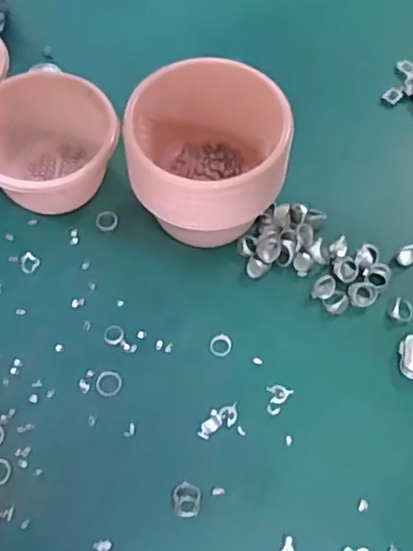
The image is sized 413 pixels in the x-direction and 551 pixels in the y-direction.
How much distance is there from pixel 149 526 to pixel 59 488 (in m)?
0.088

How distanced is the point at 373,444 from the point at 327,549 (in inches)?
4.12

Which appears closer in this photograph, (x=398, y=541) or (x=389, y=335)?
(x=398, y=541)

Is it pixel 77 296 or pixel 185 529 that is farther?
pixel 77 296

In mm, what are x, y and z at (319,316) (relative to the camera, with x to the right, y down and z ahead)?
(114, 42, 613)

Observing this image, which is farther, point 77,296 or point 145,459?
point 77,296

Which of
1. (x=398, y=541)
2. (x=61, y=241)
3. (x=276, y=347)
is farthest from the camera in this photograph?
(x=61, y=241)

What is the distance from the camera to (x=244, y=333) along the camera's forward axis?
1.976 ft

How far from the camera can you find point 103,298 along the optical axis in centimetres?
62.3

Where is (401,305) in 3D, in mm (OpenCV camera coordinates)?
(198, 31, 617)

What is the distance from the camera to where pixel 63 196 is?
0.620 metres

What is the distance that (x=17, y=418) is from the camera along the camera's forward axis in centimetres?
55.8

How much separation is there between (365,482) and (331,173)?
361mm

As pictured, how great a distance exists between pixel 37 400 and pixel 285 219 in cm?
31.1

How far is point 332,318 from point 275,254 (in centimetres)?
8.9

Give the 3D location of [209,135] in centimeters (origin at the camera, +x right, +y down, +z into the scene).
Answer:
(0.3, -14.3, 63.8)

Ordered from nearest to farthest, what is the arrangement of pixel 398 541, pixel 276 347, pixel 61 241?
pixel 398 541
pixel 276 347
pixel 61 241

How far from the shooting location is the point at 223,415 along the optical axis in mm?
559

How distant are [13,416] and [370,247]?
39.9 centimetres

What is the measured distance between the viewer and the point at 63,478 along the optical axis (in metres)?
0.531

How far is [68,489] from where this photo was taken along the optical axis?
1.725 ft

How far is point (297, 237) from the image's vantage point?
2.092ft

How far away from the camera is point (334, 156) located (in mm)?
739
